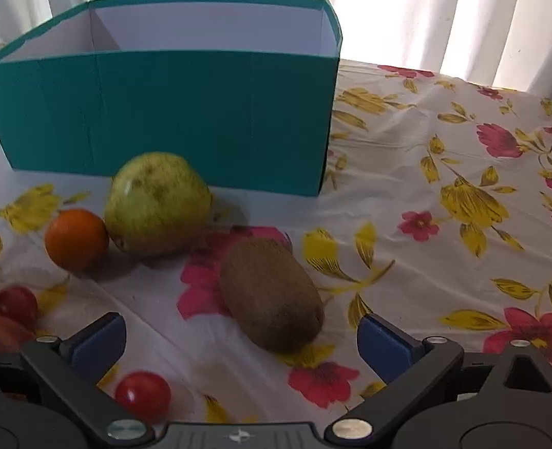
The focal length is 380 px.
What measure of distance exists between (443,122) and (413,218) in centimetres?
18.7

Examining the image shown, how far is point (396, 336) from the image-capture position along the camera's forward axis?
11.2 cm

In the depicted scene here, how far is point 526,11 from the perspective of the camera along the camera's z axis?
40.9 centimetres

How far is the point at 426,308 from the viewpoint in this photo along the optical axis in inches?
8.72

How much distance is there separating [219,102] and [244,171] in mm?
58

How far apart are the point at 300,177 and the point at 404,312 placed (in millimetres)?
120

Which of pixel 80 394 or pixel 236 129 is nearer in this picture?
pixel 80 394

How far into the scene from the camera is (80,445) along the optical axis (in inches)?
1.81

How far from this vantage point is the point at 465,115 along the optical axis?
1.386 feet

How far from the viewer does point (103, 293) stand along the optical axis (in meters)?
0.213

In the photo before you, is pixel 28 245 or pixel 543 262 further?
pixel 543 262

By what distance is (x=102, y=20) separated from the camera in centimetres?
37.9

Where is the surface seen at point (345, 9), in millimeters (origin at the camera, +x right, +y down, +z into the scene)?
(101, -294, 463)

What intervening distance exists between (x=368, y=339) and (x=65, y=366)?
99mm

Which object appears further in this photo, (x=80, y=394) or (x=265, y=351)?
(x=265, y=351)

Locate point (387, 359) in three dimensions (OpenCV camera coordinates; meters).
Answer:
(0.036, 0.043, 0.114)

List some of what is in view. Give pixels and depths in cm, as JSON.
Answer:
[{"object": "box", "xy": [161, 121], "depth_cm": 24.9}, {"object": "cherry tomato", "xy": [143, 394], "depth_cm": 15.5}, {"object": "pear", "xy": [158, 203], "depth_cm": 20.4}]

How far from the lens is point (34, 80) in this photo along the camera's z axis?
0.226 meters
